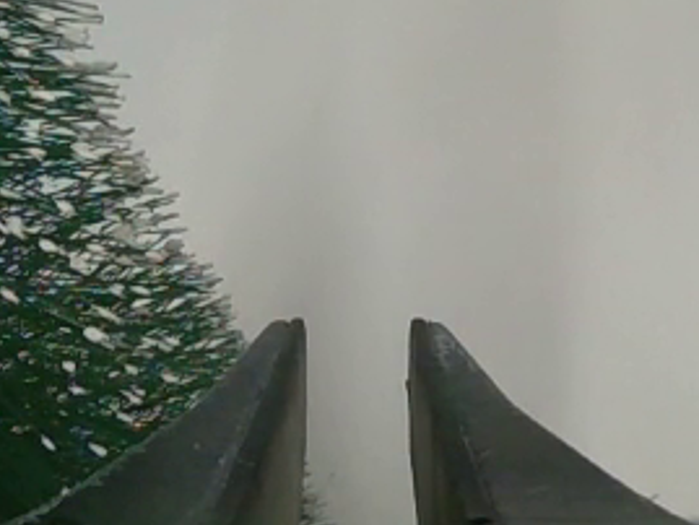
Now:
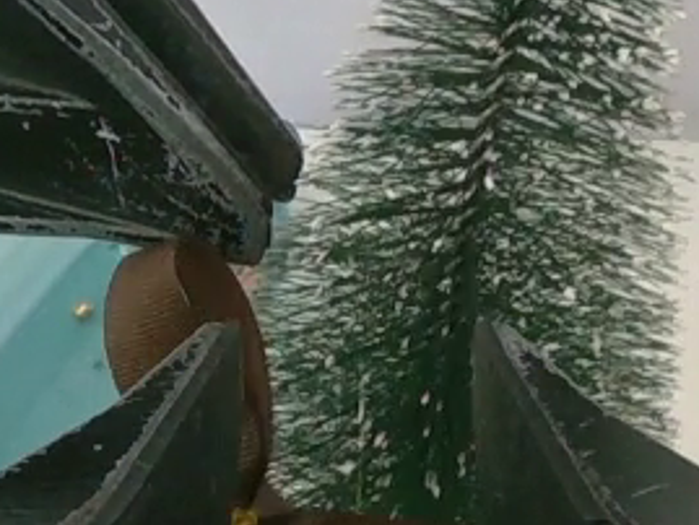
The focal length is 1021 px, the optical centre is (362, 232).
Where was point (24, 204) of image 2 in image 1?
moved
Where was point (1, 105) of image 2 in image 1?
out of view
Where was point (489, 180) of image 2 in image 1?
moved
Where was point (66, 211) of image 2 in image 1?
moved
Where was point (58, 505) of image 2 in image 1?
on the gripper
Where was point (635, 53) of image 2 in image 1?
moved
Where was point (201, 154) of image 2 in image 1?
out of view
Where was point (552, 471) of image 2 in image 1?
on the gripper
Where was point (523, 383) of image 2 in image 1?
on the gripper
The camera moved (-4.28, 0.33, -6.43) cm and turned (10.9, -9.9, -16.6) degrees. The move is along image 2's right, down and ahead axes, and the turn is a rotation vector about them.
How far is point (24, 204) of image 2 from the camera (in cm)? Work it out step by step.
Match in image 1: it moved, so can't triangulate
Depth ≈ 16.3 cm
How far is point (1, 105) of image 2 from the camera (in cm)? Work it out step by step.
Match in image 1: out of view, so can't triangulate
Depth ≈ 15.3 cm
